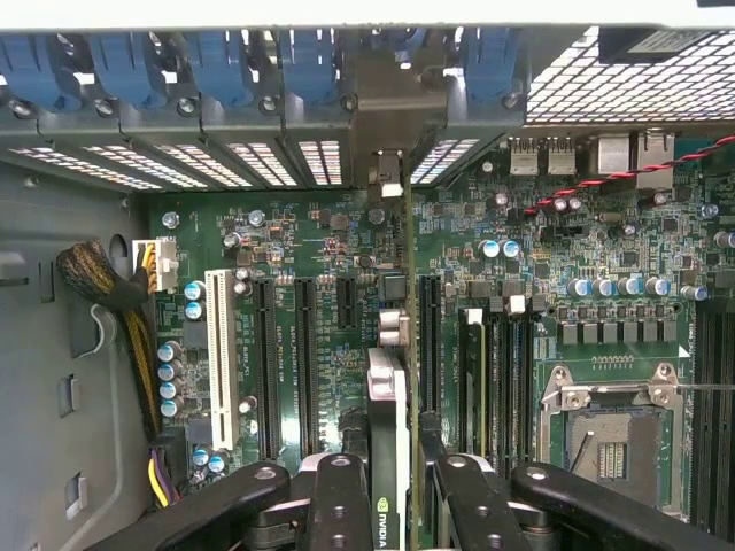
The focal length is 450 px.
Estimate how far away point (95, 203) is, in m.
0.184
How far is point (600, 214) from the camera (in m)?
0.226
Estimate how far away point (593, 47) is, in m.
0.117
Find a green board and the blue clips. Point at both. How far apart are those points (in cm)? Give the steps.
Green board: pixel (323, 246), depth ≈ 22.3 cm
Blue clips: pixel (219, 63), depth ≈ 9.8 cm
Offset in the image plane ≈ 3.2 cm
Depth offset = 22.3 - 9.8 = 12.5 cm
Straight-line distance = √(offset in the image plane² + depth offset²) = √(3.2² + 12.5²) = 12.9 cm
